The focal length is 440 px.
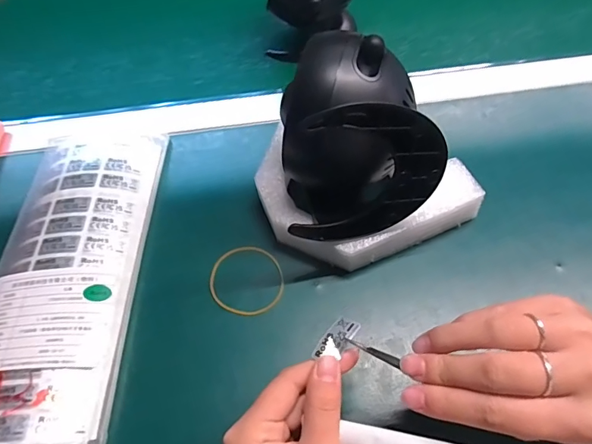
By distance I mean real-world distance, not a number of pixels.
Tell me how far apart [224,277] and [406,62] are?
32.3 cm

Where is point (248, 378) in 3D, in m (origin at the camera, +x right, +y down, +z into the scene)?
(-0.034, 0.114, 0.323)

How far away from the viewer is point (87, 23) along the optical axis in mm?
1053

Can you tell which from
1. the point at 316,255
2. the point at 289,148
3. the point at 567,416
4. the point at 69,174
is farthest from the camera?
the point at 69,174

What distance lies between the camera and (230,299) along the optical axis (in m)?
0.352

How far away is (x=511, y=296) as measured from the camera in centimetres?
33.1

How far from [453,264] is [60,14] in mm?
1040

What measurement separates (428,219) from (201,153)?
0.230 metres

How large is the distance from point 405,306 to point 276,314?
0.331ft

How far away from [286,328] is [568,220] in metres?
0.259

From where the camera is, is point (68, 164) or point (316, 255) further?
point (68, 164)

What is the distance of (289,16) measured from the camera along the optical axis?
0.455 m

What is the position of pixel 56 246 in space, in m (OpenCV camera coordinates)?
(-0.189, 0.019, 0.363)

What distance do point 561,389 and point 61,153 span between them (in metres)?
0.437

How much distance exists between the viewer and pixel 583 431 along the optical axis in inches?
7.25

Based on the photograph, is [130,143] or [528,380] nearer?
[528,380]

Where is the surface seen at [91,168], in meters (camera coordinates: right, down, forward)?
(-0.180, -0.047, 0.405)

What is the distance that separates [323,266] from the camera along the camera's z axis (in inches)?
14.21

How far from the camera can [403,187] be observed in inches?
11.57

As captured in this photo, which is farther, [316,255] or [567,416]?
[316,255]

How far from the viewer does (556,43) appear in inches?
19.08

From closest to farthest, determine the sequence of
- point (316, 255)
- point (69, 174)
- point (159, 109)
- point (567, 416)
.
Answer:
point (567, 416) < point (316, 255) < point (69, 174) < point (159, 109)

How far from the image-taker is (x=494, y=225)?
366 millimetres
